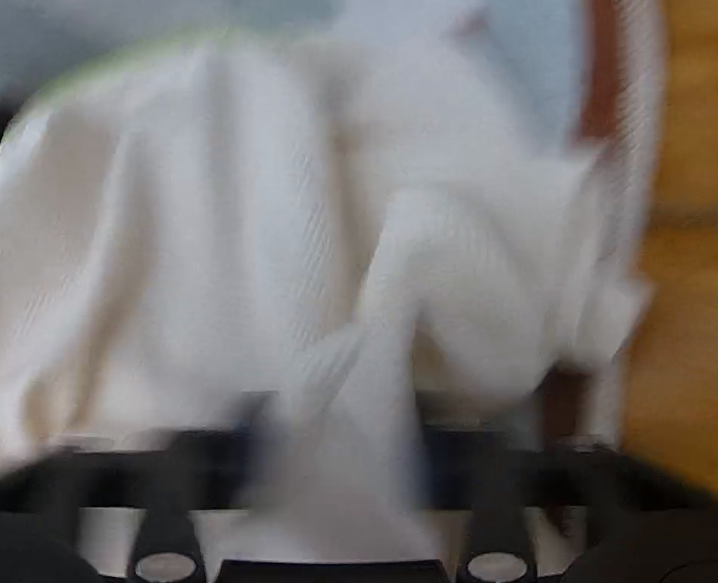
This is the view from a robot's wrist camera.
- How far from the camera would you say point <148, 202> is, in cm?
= 13.7
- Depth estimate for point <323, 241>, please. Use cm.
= 12.1
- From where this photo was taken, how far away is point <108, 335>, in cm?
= 13.0
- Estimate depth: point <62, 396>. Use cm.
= 12.6
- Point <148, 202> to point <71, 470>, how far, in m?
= 0.080
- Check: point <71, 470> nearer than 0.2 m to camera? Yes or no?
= yes
